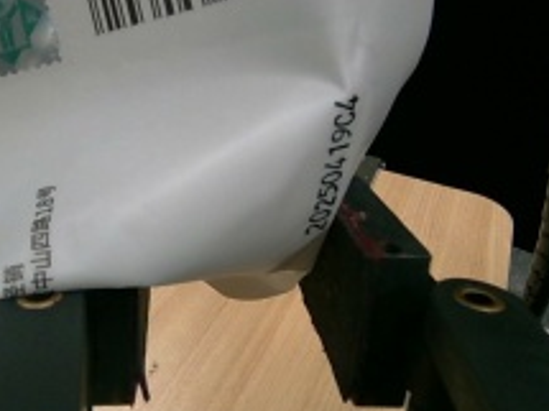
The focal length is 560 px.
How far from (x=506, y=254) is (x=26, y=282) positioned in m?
0.31

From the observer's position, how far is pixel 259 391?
233mm

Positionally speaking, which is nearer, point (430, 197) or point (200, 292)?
point (200, 292)

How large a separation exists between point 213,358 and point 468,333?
189 millimetres

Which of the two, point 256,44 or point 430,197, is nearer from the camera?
point 256,44

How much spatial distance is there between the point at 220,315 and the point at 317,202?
0.20 m

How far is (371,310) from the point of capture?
0.245 ft

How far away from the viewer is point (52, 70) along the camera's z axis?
0.07 meters

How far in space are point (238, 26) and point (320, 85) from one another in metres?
0.01

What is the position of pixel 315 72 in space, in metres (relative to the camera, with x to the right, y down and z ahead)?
(0.005, -0.016, 0.067)

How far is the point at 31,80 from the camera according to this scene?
66 millimetres

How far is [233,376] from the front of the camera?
0.24 metres

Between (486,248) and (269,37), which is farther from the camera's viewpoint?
(486,248)

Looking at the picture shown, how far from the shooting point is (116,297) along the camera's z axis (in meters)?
0.07

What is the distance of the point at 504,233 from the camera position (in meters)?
0.34

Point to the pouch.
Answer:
[77, 128]

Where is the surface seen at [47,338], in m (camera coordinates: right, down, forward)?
(-0.024, 0.014, 0.056)

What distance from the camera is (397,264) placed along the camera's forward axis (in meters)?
0.07
